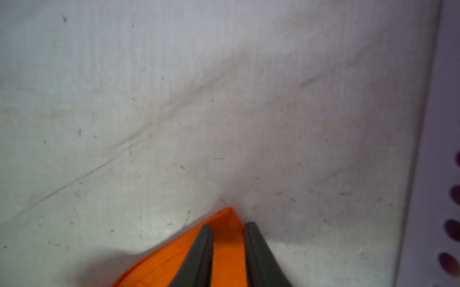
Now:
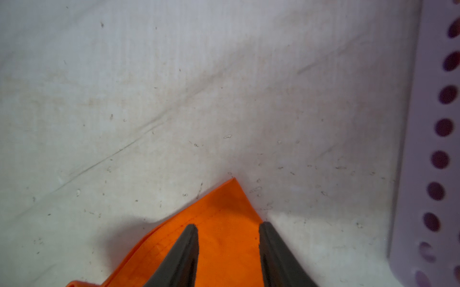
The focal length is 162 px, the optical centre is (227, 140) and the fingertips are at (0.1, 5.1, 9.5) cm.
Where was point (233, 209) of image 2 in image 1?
[227, 241]
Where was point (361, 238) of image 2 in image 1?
[366, 269]
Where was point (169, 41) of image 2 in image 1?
[149, 43]
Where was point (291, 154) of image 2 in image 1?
[292, 179]
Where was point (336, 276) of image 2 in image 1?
out of view
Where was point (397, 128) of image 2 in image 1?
[408, 150]
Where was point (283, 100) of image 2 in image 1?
[283, 117]
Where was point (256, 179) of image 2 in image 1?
[252, 206]
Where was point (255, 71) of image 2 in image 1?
[251, 82]
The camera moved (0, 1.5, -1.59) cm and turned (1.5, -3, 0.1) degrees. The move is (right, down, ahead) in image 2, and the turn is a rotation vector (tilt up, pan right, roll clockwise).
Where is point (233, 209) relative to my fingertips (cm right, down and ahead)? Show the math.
Match in image 1: (227, 241)
Lens distortion: small
Without the rotation = (227, 241) rotated by (-1.5, 3, -0.1) degrees = (236, 247)
Disparity in y = 247 - 209 = 38 px
Pixels from centre = 247 - 140 = 107 px
Depth = (focal length × move down - pixels from centre × move ahead) / disparity = (162 × 1.5 - 107 × (-1.59)) / 38 = (243 - (-170.13)) / 38 = 413.13 / 38 = 10.9 cm
Right of the camera ≈ 0.4 cm
Down from the camera ≈ 4.4 cm
Offset = (right, down, depth) - fingertips = (0.4, 4.4, 10.9) - (0.1, 5.1, 9.5) = (0.3, -0.7, 1.4) cm
Between the fingers? no
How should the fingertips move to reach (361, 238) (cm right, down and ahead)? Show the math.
Match in image 1: (366, 269)
Lens distortion: small
Without the rotation = (366, 269) rotated by (-1.5, 3, -0.1) degrees = (385, 282)
Disparity in y = 282 - 238 = 44 px
Pixels from centre = 282 - 140 = 142 px
Depth = (focal length × move down - pixels from centre × move ahead) / disparity = (162 × 1.5 - 142 × (-1.59)) / 44 = (243 - (-225.78)) / 44 = 468.78 / 44 = 10.7 cm
Right of the camera ≈ 8.9 cm
Down from the camera ≈ 6.0 cm
Offset = (right, down, depth) - fingertips = (8.9, 6.0, 10.7) - (0.1, 5.1, 9.5) = (8.8, 0.9, 1.2) cm
Between the fingers? no
